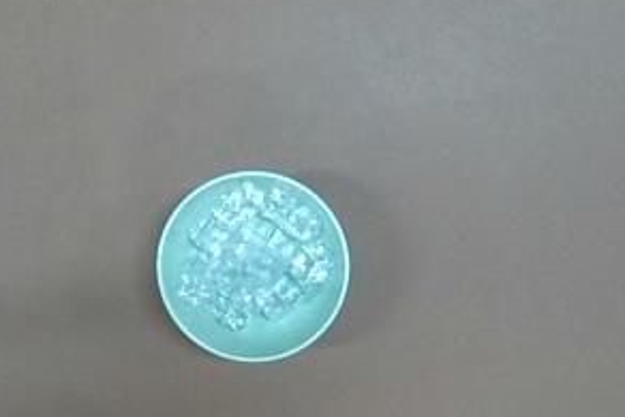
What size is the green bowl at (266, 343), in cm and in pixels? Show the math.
Actual span ≈ 13.6 cm
Edge pixels: (253, 172), (253, 362)
Span in the image = 362 − 172 = 190 px
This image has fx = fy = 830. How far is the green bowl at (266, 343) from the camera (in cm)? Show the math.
Distance from the camera = focal length × actual span / span in the image = 830 × 13.6 / 190 = 59.4 cm
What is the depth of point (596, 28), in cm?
60.0
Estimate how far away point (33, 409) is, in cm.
65.1
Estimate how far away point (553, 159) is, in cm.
61.5
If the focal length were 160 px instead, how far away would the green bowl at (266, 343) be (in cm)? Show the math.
Distance from the camera = focal length × actual span / span in the image = 160 × 13.6 / 190 = 11.5 cm
